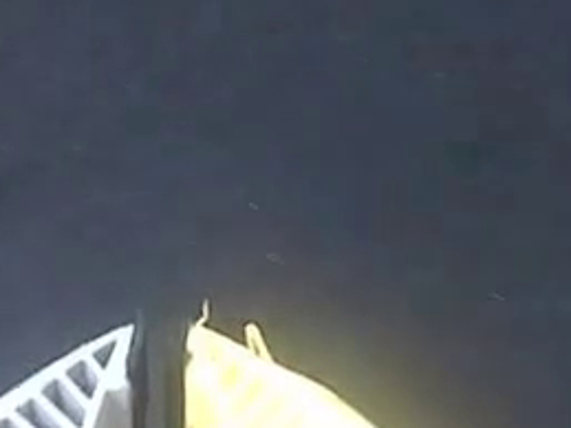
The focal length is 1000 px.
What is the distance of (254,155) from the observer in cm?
21.6

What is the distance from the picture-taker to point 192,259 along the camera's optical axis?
20.3cm

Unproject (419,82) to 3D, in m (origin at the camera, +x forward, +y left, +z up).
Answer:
(0.230, -0.031, 0.030)

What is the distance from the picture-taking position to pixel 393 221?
21.2cm

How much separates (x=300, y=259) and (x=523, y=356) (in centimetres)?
4.8

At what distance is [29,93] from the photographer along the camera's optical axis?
0.22 m

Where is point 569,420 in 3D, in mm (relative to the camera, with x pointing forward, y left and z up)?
(195, -54, -39)

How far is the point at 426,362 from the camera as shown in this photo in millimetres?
198

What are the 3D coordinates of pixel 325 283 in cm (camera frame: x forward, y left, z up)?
(20.3, -0.8, -1.4)

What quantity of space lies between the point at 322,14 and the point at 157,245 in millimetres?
72

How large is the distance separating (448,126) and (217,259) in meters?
0.06

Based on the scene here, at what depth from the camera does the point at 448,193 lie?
0.712 feet

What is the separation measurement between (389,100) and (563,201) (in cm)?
4.4

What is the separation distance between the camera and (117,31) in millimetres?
232

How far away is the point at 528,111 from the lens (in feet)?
0.75

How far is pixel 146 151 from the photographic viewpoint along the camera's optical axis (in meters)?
0.22

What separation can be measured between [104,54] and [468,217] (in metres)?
0.09

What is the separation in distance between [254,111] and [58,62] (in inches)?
1.87
